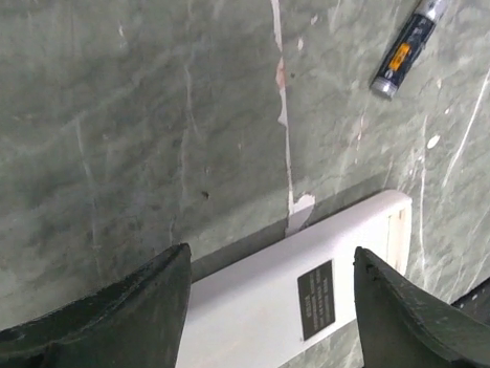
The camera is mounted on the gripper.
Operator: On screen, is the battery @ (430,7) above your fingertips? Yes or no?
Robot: Yes
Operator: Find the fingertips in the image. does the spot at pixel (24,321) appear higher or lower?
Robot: Lower
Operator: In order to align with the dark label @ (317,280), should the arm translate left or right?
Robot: right
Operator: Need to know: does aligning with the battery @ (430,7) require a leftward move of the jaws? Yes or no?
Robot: No
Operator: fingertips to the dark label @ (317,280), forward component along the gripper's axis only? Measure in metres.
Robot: 0.008
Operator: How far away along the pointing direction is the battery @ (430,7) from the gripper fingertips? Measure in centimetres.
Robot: 8.2
